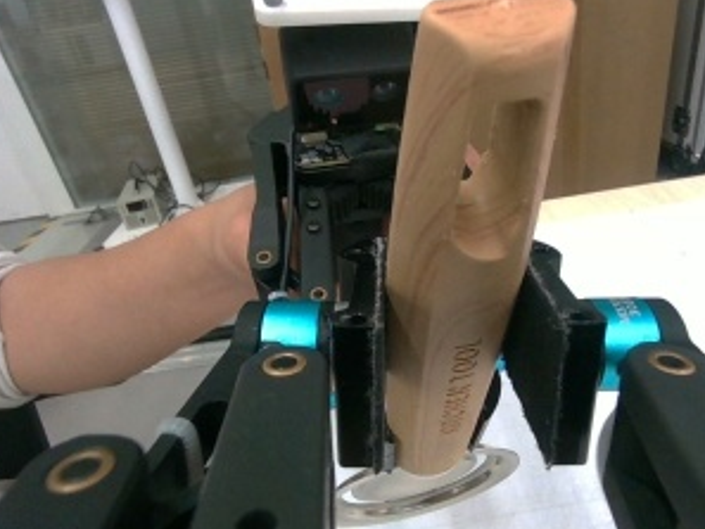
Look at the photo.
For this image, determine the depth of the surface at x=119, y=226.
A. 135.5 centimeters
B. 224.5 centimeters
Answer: B.
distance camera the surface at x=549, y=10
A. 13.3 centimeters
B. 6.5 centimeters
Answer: B.
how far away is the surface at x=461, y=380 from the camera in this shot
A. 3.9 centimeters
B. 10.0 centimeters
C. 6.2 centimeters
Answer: B.
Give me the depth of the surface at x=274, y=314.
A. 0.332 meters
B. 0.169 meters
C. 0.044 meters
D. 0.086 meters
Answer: D.
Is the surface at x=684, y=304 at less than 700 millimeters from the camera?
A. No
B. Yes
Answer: B.
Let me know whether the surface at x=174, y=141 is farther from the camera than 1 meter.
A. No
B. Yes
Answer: B.
